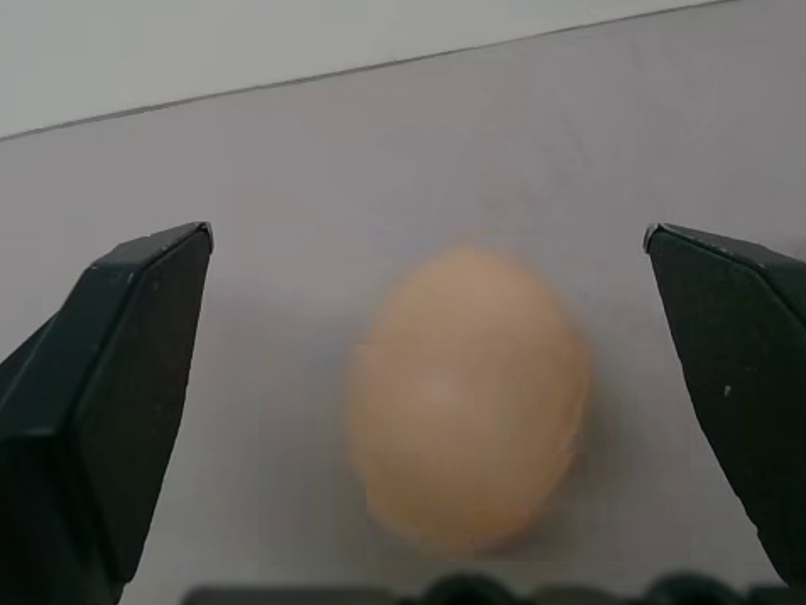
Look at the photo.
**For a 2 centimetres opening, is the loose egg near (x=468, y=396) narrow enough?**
no

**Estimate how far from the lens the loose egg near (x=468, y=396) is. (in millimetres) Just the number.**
99

